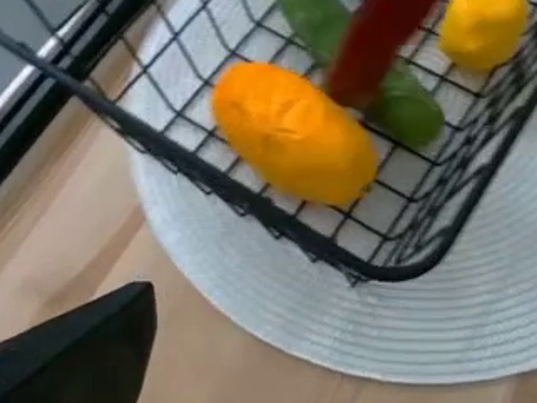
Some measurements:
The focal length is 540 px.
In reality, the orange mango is 57 mm wide.
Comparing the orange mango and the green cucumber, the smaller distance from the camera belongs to the orange mango.
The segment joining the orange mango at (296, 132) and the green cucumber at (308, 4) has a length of 102 mm.
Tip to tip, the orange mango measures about 100 mm.
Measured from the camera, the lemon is 313 mm away.
